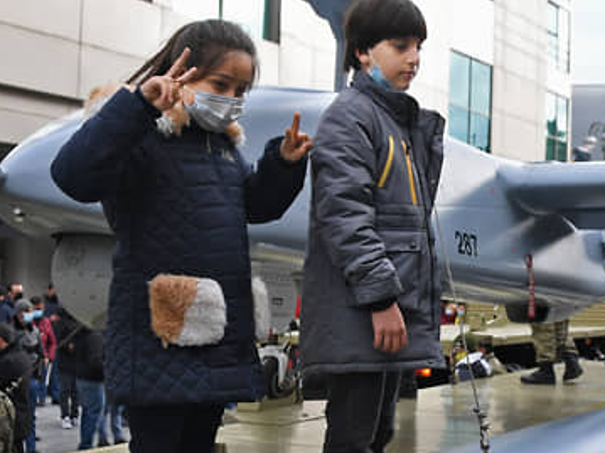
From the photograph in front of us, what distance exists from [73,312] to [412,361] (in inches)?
67.2

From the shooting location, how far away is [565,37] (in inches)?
1260

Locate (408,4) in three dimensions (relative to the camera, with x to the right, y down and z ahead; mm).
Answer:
(302, -630, 2807)

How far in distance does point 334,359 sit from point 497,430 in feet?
10.1

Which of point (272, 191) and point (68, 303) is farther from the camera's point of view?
point (68, 303)

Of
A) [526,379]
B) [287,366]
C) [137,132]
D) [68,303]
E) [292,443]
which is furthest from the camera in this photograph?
[526,379]

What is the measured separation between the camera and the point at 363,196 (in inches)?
104

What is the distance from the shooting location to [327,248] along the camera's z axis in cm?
264

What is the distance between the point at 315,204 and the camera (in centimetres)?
266

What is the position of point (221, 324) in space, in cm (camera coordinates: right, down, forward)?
(-19, 23, 237)

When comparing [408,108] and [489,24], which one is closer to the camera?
[408,108]

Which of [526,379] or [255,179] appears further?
[526,379]

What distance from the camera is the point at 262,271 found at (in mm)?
4751

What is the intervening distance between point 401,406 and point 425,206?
3.73 meters

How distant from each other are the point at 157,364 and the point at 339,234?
1.86 ft

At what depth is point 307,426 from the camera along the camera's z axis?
5.41 m

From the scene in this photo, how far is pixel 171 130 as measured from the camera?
2.46 m

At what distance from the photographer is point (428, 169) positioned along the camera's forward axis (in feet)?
9.69

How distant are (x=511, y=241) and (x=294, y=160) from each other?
3.05m

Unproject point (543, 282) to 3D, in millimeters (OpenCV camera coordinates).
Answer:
(1480, 341, 5955)

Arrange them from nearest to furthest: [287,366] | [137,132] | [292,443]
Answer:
[137,132] → [292,443] → [287,366]

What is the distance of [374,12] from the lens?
2821 mm

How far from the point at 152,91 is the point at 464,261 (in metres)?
3.01
